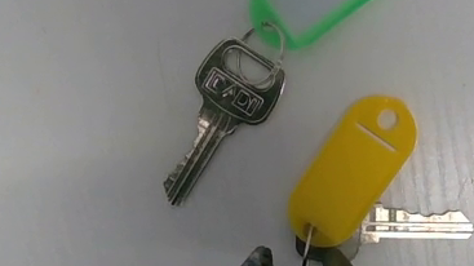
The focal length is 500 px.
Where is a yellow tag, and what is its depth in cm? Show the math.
Location: (371, 142)
Edge pixels: (314, 228), (399, 100)
Size in pixels = sqrt((399 - 314)**2 + (228 - 100)**2) = 154 px
Actual size ~ 4.5 cm
Distance = focal length * actual size / size in pixels = 500 * 4.5 / 154 = 14.6 cm
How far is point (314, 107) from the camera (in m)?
0.148
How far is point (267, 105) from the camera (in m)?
0.148
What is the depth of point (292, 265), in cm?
15.6
